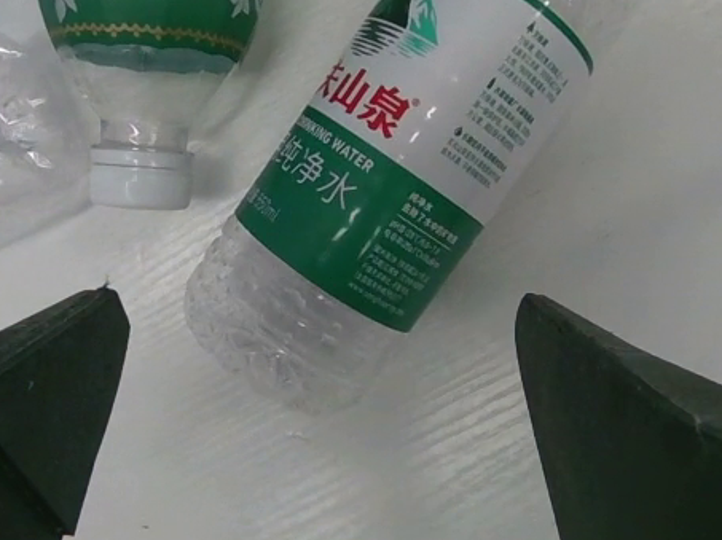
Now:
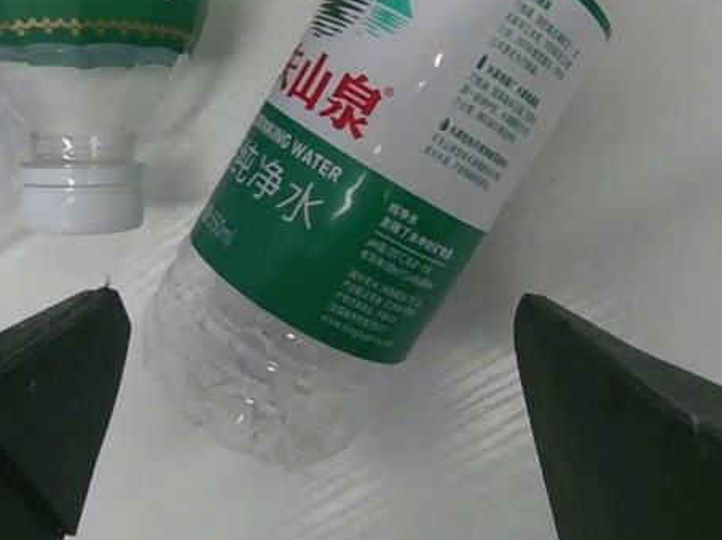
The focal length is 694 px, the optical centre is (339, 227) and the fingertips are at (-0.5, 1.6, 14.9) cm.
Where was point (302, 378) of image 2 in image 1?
[328, 334]
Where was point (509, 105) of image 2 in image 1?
[510, 120]
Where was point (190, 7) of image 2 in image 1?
[248, 24]
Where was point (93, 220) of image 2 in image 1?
[151, 197]
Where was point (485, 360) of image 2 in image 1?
[474, 346]
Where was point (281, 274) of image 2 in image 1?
[317, 246]
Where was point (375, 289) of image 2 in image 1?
[393, 263]
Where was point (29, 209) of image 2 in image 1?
[96, 184]
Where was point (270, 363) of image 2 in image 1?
[301, 320]
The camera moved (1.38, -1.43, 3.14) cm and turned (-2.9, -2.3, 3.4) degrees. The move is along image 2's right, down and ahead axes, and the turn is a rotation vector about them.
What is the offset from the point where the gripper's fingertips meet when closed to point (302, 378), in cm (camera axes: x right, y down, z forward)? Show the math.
In image 1: (328, 334)
Lens distortion: small
Without the rotation = (328, 334) rotated by (2.9, 2.3, -3.4) degrees = (361, 298)
Shift in y = 298 - 378 = -80 px
Pixels from centre = 298 - 227 = 71 px
Depth = (focal length * move down - pixels from centre * move ahead) / shift = (694 * (-1.43) - 71 * 3.14) / (-80) = (-992.42 - 222.94) / (-80) = -1215.36 / (-80) = 15.2 cm
Right of the camera = (x - centre x) * depth / focal length = (302 - 339) * 15.2 / 694 = -0.8 cm
Down from the camera = (y - centre y) * depth / focal length = (378 - 227) * 15.2 / 694 = 3.3 cm
From the fingertips = (right, down, depth) - fingertips = (-0.8, 3.3, 15.2) - (-0.5, 1.6, 14.9) = (-0.3, 1.7, 0.3) cm
Would the fingertips close on that exact spot? maybe
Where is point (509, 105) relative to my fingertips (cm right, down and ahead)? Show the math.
In image 1: (510, 120)
Lens distortion: small
Without the rotation = (510, 120) rotated by (2.9, 2.3, -3.4) degrees = (534, 71)
Shift in y = 71 - 105 = -34 px
Pixels from centre = 71 - 227 = -156 px
Depth = (focal length * move down - pixels from centre * move ahead) / shift = (694 * (-1.43) - (-156) * 3.14) / (-34) = (-992.42 - (-489.84)) / (-34) = -502.58 / (-34) = 14.8 cm
Right of the camera = (x - centre x) * depth / focal length = (509 - 339) * 14.8 / 694 = 3.6 cm
Down from the camera = (y - centre y) * depth / focal length = (105 - 227) * 14.8 / 694 = -2.6 cm
From the fingertips = (right, down, depth) - fingertips = (3.6, -2.6, 14.8) - (-0.5, 1.6, 14.9) = (4.1, -4.2, -0.1) cm
Would the fingertips close on that exact spot? no
